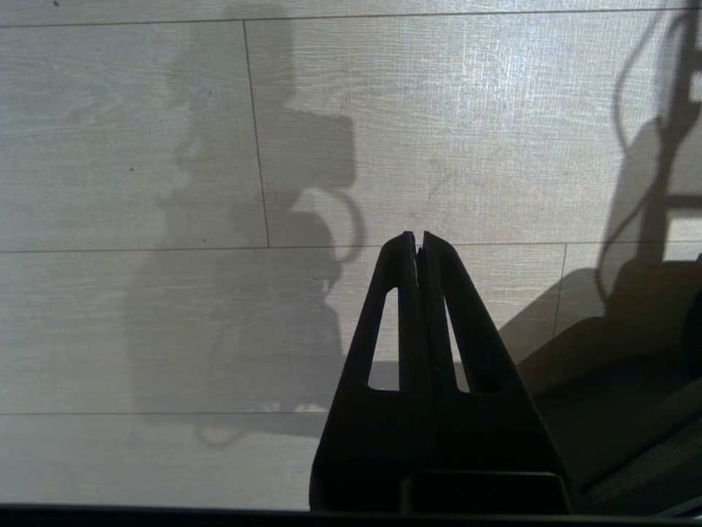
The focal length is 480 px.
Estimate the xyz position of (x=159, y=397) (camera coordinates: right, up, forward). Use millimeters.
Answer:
(-214, -150, 540)

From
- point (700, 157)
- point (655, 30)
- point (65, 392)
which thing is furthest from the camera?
point (65, 392)

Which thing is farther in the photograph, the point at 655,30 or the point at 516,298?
the point at 516,298

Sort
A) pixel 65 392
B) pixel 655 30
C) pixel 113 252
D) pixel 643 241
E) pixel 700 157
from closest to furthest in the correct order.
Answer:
pixel 655 30 < pixel 700 157 < pixel 643 241 < pixel 113 252 < pixel 65 392

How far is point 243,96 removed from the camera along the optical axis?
16.15 inches

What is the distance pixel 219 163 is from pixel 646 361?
1.524ft

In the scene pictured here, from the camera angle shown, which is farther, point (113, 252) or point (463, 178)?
point (113, 252)

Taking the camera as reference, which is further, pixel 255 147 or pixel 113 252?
pixel 113 252

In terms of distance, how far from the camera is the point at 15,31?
403 millimetres

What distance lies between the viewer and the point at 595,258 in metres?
0.44

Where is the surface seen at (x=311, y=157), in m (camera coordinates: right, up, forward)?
(-0.034, 0.094, 0.426)

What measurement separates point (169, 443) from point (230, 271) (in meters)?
0.24

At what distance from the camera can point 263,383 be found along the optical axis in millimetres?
523

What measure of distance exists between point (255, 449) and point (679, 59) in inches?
22.55

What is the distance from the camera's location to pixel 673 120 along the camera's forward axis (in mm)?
392

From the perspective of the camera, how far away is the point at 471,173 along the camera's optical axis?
0.42 m

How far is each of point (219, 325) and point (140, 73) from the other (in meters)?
0.24

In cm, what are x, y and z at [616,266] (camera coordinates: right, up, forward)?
(25.7, -0.2, 44.5)

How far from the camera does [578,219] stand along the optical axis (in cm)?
43.1

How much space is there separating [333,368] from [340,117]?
25.7 centimetres

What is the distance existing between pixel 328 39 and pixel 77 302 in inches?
14.22

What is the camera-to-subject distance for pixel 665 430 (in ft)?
0.95

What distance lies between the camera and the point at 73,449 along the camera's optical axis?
0.58 meters
